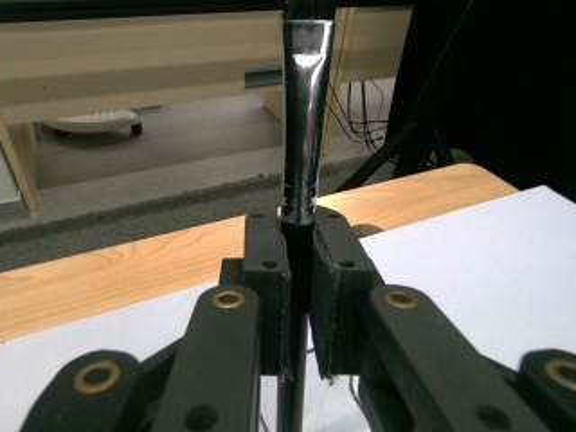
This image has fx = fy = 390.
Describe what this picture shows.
A black gripper holds a slim, dark brush-like tool with a shiny metal section upright over a table, with office-style furniture, cables and a dark drape or panel behind it.
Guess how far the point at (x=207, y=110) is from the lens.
2017mm
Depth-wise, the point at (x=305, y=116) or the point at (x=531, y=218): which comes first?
the point at (x=305, y=116)
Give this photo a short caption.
Black gripper holding a slim brush-like tool
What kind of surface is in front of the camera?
It is a light wood-grain tabletop partly covered by a white sheet.
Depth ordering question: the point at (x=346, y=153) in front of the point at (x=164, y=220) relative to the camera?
no
